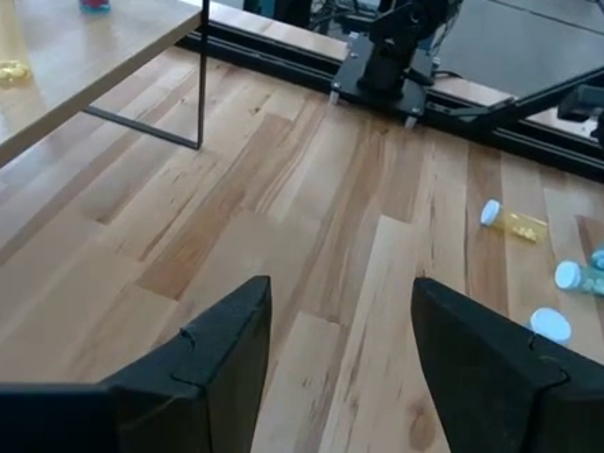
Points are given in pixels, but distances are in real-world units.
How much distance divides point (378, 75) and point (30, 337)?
0.48 m

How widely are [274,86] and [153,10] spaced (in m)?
0.26

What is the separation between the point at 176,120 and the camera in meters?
0.50

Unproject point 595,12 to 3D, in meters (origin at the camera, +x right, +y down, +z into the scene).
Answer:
(2.469, -1.796, 3.611)

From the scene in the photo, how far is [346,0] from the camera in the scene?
2.66 m

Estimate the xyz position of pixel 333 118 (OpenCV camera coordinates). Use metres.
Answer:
(0.040, -0.139, 0.563)

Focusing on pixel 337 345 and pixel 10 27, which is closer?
pixel 10 27

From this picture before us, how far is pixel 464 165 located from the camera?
0.54 m

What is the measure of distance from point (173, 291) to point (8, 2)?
21.1 cm

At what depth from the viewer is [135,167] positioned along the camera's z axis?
1.429ft

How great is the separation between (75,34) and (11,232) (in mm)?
167

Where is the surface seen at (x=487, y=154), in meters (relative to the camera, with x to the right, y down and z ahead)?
(0.241, -0.093, 0.567)

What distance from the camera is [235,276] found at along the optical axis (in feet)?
1.20

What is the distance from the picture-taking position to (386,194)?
475mm

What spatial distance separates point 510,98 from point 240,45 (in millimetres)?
383

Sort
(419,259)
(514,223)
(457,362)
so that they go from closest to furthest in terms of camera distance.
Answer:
(457,362)
(419,259)
(514,223)

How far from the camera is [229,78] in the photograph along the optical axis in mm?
587

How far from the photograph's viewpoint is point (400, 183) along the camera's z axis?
49.2cm

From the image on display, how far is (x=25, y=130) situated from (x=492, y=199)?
1.369 feet

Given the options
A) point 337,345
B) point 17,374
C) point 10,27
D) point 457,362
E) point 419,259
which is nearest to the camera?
point 457,362

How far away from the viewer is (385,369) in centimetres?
32.9

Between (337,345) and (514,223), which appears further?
(514,223)

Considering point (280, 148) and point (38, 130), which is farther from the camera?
point (280, 148)
